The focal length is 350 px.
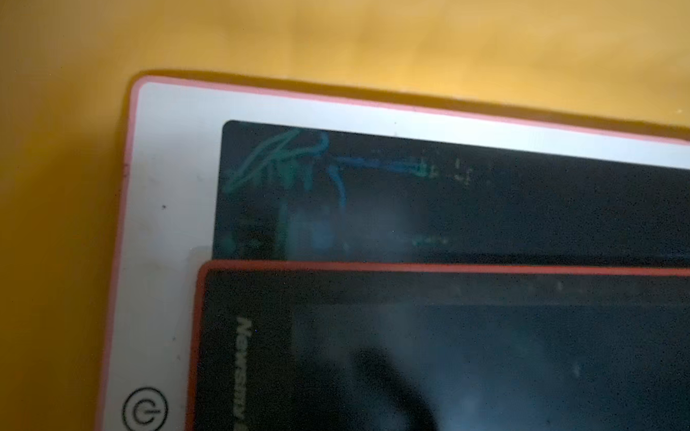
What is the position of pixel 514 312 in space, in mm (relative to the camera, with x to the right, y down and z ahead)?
(54, 29, 119)

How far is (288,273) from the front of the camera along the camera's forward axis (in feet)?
0.336

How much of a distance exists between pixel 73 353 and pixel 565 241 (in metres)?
0.164

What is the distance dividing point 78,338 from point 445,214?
0.392 feet

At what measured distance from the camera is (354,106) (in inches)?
4.27

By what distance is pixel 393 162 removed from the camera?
11.3 cm

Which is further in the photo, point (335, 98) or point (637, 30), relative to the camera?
point (637, 30)

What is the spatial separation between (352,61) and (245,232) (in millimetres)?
59

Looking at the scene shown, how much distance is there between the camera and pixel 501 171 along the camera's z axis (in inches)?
4.86

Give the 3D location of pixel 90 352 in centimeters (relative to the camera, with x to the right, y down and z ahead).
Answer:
(-7.7, 3.8, 9.6)

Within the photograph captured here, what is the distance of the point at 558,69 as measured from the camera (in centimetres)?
12.7

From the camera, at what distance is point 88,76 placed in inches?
3.53

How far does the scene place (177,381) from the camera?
9.9 cm

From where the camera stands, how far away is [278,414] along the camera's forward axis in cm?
9.8

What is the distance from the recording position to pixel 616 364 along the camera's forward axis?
0.427 ft

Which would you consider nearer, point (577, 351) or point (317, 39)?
point (317, 39)

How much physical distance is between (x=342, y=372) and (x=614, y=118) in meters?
0.127

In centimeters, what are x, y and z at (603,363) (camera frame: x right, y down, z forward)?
(8.6, 4.7, 12.9)

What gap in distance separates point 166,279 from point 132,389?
3.3cm

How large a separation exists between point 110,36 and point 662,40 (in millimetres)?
185
